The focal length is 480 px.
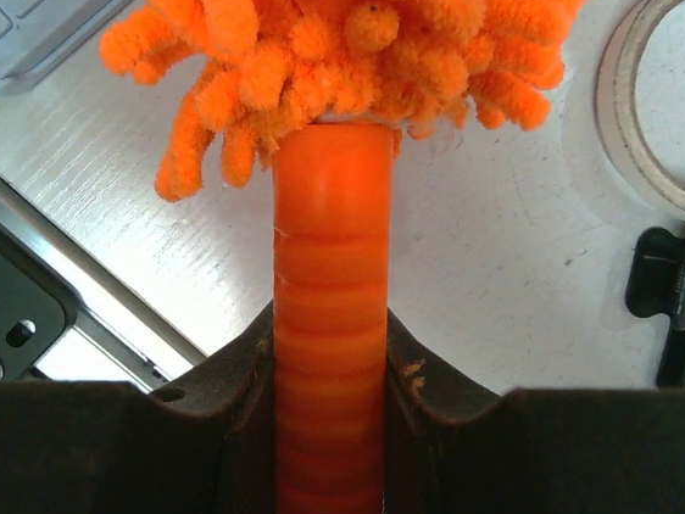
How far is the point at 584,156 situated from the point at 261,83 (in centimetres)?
15.2

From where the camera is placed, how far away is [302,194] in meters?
0.088

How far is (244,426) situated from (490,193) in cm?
14.4

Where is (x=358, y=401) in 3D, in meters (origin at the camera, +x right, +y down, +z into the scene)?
(0.003, 0.028, 0.095)

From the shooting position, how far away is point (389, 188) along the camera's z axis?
0.307ft

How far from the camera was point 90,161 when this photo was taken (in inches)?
6.40

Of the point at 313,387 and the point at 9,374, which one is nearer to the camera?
the point at 313,387

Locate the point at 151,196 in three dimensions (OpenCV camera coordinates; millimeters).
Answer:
(-67, -21, 167)

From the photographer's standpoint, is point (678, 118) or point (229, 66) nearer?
point (229, 66)

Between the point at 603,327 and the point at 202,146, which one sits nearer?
the point at 202,146

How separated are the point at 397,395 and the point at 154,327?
0.121 metres

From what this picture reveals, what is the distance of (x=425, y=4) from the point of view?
0.229ft

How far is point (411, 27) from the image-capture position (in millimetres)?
75

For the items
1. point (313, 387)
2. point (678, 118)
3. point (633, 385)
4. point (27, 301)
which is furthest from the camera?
point (633, 385)

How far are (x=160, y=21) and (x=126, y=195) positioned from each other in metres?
0.097

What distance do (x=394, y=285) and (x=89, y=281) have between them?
11.0 cm

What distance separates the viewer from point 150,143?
0.538 ft

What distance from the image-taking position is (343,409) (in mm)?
94

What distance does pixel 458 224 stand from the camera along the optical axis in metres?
0.183

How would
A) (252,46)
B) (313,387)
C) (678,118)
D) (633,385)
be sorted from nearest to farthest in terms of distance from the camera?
(252,46) → (313,387) → (678,118) → (633,385)

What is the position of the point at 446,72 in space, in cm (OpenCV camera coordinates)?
(1.6, -2.9, 7.5)

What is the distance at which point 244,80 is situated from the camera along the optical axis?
75mm

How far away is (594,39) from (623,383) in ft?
0.455
